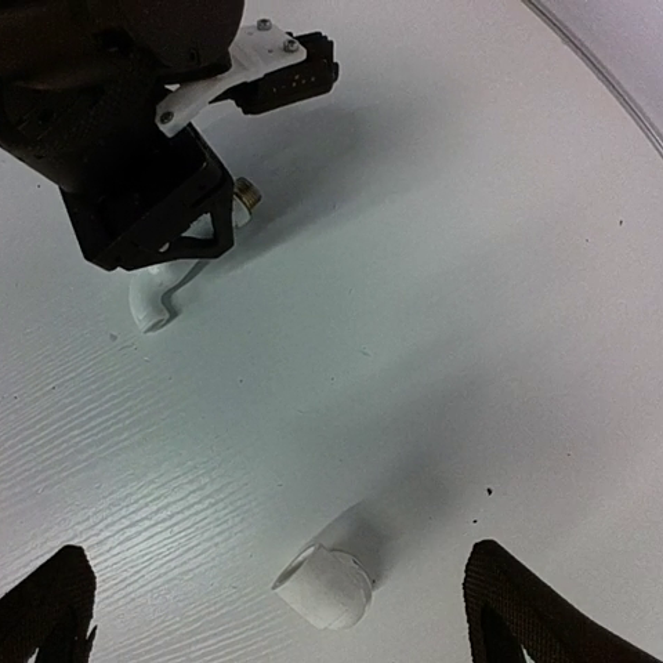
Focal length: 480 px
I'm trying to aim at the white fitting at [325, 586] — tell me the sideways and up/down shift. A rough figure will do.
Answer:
Shift 19 mm to the right and 105 mm down.
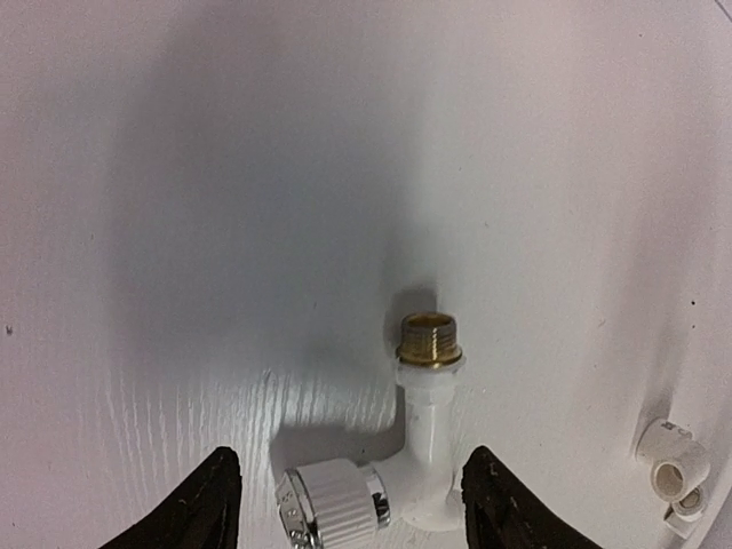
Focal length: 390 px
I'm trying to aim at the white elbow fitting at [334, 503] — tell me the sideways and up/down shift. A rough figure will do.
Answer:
Shift 8 mm to the left and 38 mm down.
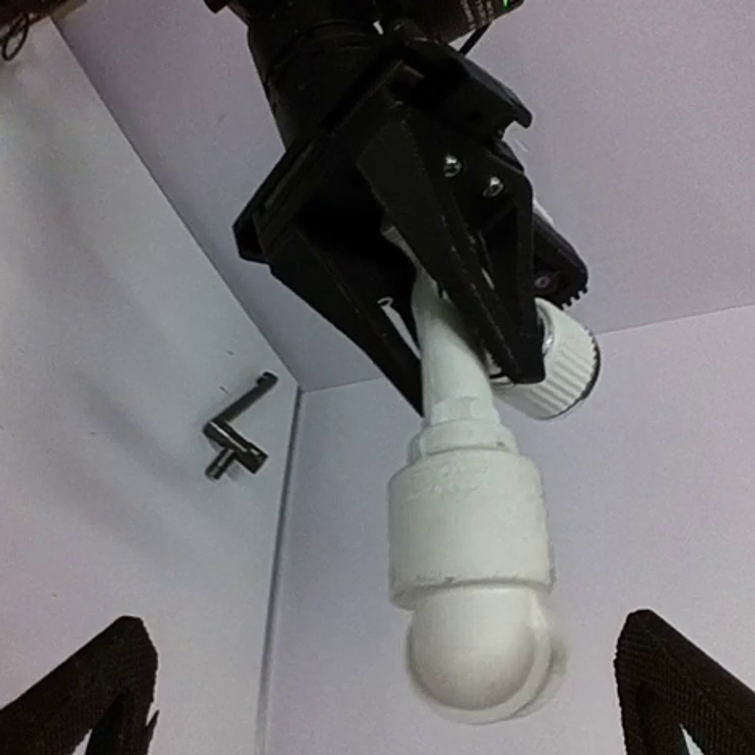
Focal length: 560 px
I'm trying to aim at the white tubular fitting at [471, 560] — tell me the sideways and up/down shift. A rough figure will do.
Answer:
Shift 13 mm to the right and 13 mm up.
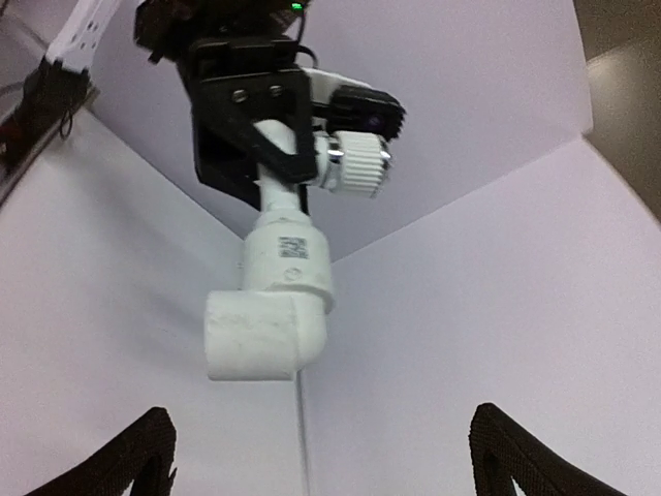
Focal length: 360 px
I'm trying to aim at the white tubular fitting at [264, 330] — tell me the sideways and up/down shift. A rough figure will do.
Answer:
Shift 21 mm to the left and 12 mm up.
